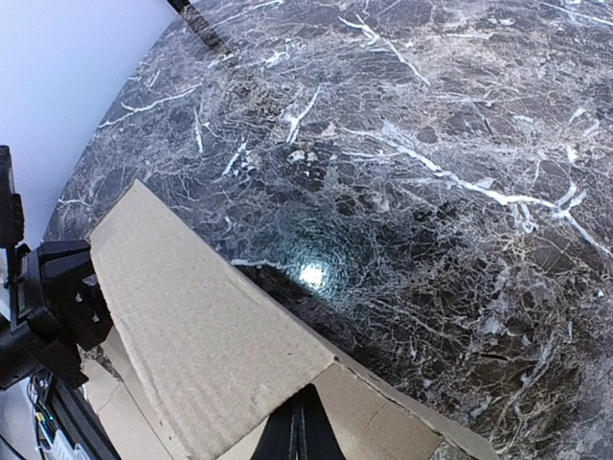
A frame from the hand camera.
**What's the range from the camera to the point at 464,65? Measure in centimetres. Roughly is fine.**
about 24 cm

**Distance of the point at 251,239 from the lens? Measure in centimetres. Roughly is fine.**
about 27 cm

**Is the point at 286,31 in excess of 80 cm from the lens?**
no

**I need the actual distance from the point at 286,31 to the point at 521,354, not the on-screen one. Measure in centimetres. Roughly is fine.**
about 42 cm

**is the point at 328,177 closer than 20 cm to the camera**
no

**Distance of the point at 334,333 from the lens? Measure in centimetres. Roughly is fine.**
about 21 cm

